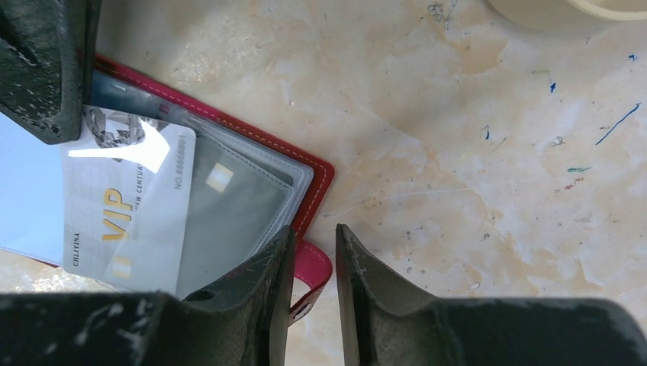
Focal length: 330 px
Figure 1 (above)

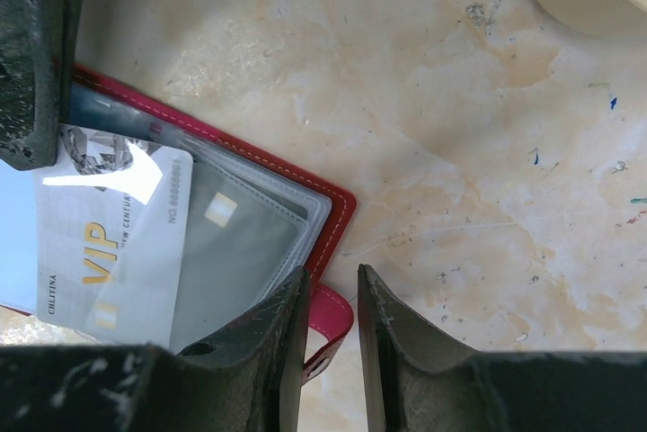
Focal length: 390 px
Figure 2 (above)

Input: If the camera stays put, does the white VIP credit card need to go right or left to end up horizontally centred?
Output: right
